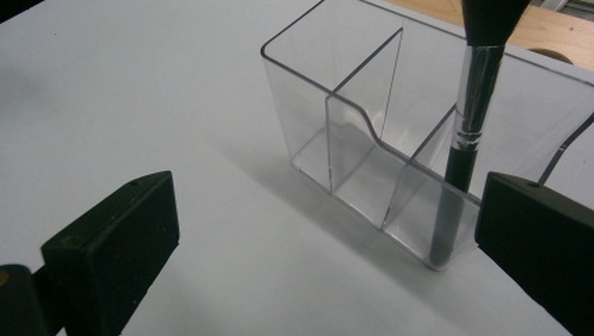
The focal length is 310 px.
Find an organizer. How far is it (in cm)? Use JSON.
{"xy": [363, 65], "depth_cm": 14.0}
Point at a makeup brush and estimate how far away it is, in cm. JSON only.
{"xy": [492, 16], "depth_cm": 11.2}
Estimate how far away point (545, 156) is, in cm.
12.5
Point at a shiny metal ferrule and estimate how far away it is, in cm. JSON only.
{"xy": [484, 58], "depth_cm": 12.1}
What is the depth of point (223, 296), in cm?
18.8
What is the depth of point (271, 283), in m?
0.188
